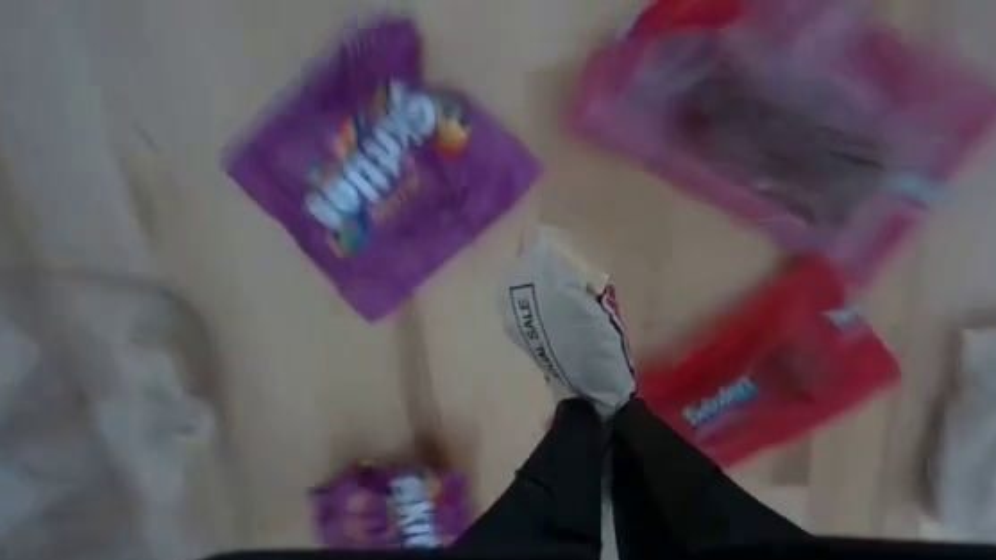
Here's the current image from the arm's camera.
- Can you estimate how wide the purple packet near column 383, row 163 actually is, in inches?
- 2.9in wide.
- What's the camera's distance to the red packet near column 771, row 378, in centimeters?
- 19.6cm from the camera.
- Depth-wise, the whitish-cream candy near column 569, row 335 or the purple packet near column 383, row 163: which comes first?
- The whitish-cream candy is closer.
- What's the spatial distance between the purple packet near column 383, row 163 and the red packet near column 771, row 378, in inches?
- Best guess: 5.7in.
